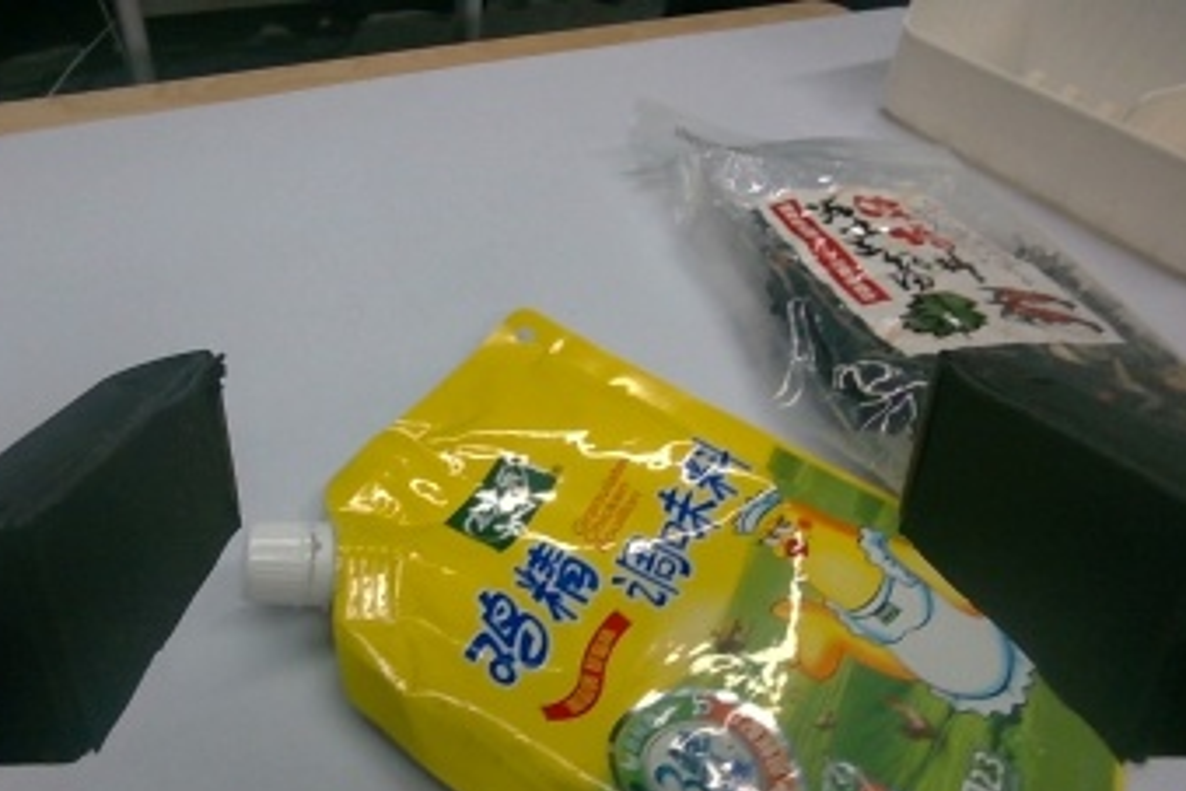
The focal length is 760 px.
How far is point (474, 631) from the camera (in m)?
0.18
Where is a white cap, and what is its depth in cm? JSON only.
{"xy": [292, 547], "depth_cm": 18.4}
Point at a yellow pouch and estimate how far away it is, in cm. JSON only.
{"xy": [659, 645], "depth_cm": 18.6}
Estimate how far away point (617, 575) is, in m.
0.20
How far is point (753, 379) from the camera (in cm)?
28.0
